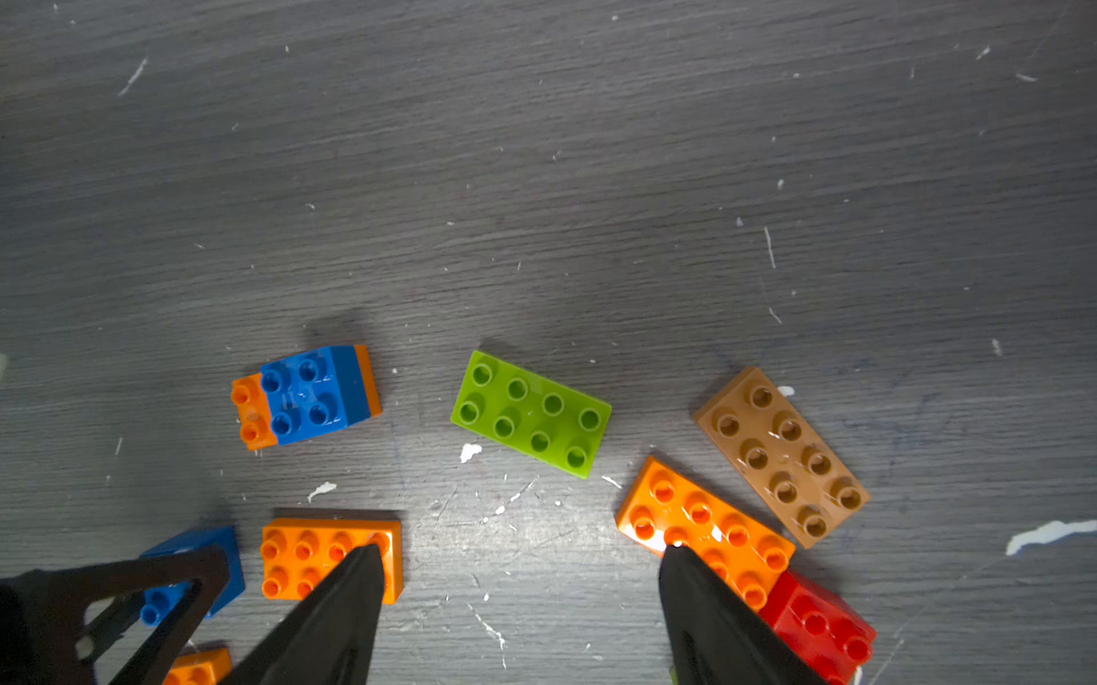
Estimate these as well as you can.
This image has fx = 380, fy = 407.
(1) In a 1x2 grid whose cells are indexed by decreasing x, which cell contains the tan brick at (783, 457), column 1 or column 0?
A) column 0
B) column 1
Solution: A)
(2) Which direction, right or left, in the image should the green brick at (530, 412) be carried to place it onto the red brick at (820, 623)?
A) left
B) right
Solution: B)
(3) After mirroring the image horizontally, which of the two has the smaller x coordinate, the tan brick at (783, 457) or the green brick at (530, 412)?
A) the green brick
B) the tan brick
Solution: B)
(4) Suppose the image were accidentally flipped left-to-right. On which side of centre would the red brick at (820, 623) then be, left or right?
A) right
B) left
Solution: B)
